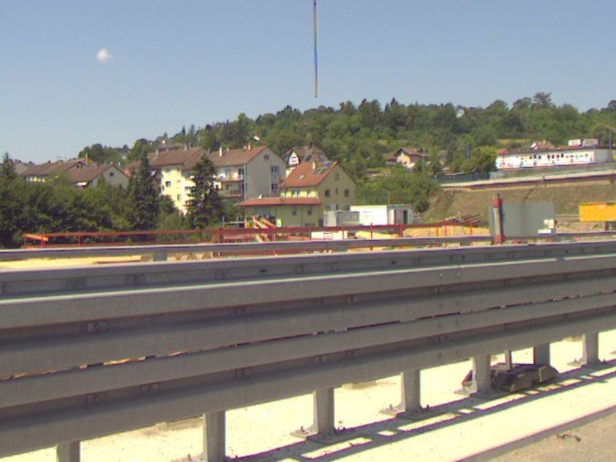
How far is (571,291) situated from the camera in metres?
7.88

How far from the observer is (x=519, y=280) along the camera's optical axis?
288 inches

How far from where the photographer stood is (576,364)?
8806 millimetres

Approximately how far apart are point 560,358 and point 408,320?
3524 mm

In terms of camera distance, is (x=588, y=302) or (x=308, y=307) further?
(x=588, y=302)

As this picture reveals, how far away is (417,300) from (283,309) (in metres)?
1.28

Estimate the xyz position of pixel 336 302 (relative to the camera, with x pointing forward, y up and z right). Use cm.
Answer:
(553, -41, 15)

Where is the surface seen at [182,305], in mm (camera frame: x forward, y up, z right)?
(4460, -356, -621)

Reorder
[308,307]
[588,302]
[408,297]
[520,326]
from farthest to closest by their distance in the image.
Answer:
[588,302]
[520,326]
[408,297]
[308,307]

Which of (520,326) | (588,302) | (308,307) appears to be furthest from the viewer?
(588,302)

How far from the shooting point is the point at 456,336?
21.6 feet

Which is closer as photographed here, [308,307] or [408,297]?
[308,307]

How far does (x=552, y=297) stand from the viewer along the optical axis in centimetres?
803

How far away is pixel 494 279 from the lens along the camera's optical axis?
705 cm

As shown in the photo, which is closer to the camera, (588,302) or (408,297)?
(408,297)

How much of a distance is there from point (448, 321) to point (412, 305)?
0.47 m

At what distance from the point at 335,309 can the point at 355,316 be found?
207 millimetres

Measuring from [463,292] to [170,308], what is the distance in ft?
8.94

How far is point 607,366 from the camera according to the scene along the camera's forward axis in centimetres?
873

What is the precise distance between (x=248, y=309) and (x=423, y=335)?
1.75m

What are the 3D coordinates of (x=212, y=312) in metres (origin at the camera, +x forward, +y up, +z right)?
(4.71, -0.40, -0.50)

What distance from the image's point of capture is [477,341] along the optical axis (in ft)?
21.9

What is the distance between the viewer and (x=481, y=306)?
22.1 feet
